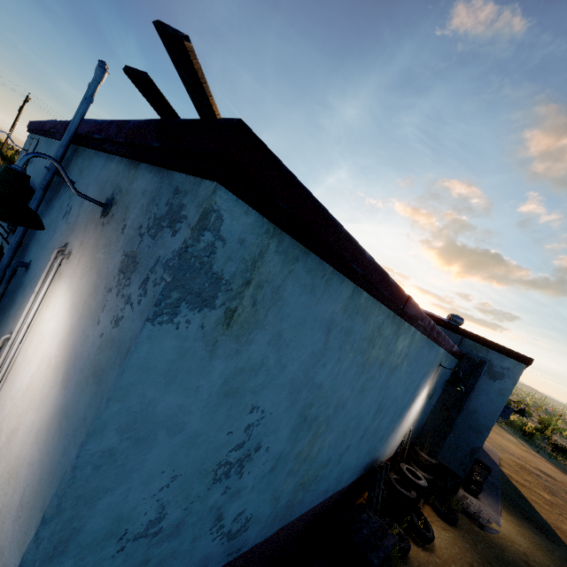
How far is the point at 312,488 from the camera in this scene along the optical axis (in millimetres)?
3986

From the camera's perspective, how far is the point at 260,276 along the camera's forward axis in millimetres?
1744

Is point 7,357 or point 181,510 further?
point 7,357

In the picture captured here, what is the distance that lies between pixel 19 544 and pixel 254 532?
2.48m

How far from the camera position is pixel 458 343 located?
9.90 m

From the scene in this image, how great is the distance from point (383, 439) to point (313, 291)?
5.42 meters

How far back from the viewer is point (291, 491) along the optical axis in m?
3.48

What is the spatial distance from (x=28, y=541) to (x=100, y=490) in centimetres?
33

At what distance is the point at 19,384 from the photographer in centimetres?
211

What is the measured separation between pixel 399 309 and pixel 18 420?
3655 millimetres

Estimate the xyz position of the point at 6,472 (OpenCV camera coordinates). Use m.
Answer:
(-1.73, 1.18, 1.78)

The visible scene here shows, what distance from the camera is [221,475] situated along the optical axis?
227 cm

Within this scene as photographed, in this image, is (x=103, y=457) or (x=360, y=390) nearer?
(x=103, y=457)

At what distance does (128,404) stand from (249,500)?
2.06 metres

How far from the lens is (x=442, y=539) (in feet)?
21.7

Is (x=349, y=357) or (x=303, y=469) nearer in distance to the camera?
(x=349, y=357)

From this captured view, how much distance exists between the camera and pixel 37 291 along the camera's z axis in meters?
2.39

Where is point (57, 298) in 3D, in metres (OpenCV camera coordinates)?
(-1.73, 0.11, 2.17)

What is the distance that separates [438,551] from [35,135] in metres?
12.4

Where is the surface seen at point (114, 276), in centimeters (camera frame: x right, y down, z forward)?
(-100, -4, 167)

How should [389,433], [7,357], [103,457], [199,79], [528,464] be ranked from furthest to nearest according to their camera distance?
[528,464] > [389,433] > [7,357] > [103,457] > [199,79]

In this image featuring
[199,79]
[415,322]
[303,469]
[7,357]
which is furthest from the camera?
[415,322]

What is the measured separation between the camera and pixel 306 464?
3471 mm
